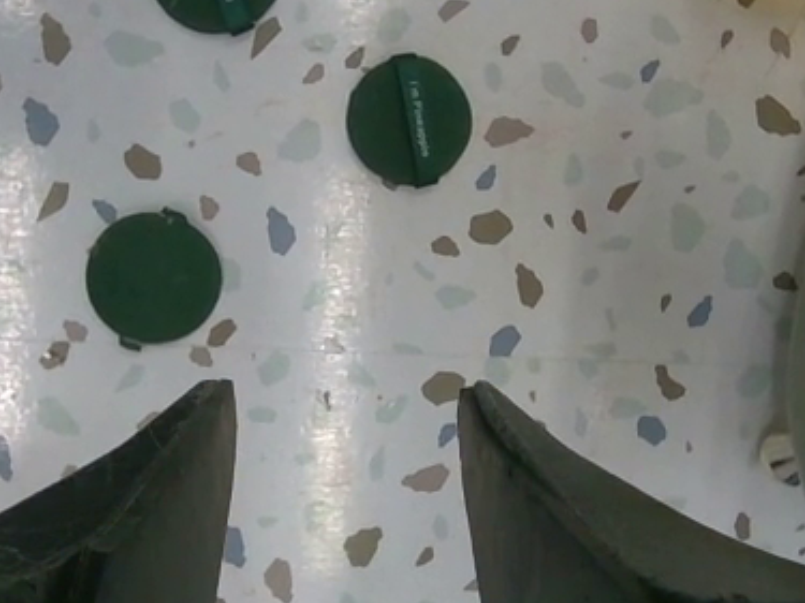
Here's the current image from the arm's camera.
(1) If the gripper moved sideways into the dark green round disc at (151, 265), which side of the gripper, left or right, would lead into the contact, as the camera sees it? Format: JSON
Solution: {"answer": "left"}
(2) If the gripper shifted slightly left, as seen from its camera, would its distance to the dark green round disc become smaller or larger? Format: JSON
Solution: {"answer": "smaller"}
